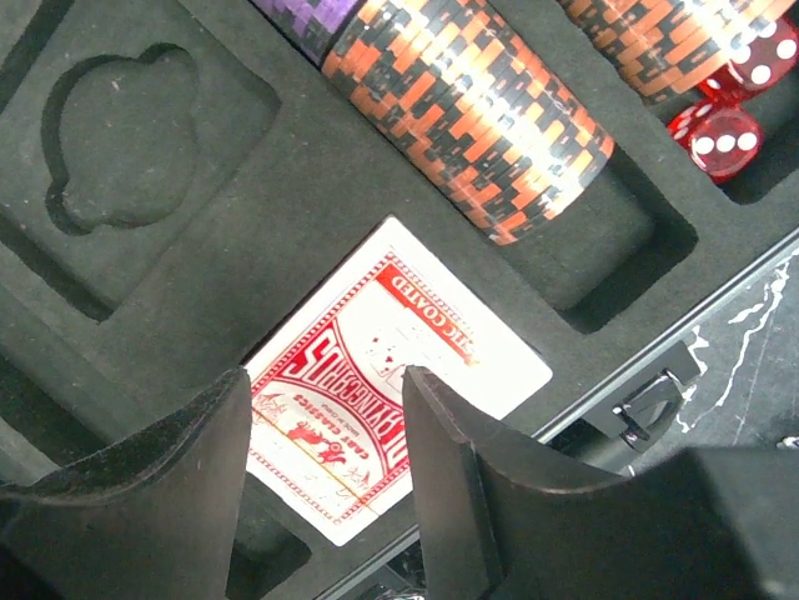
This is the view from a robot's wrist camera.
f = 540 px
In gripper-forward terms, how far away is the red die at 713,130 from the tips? Approximately 44 millimeters
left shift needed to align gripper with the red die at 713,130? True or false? False
